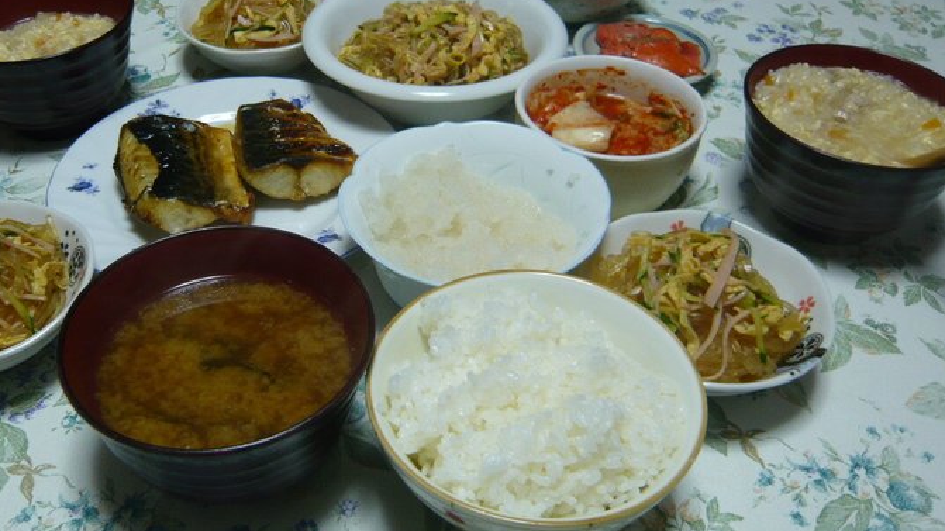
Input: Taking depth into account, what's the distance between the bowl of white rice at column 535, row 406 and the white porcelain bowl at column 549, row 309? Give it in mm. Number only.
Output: 42
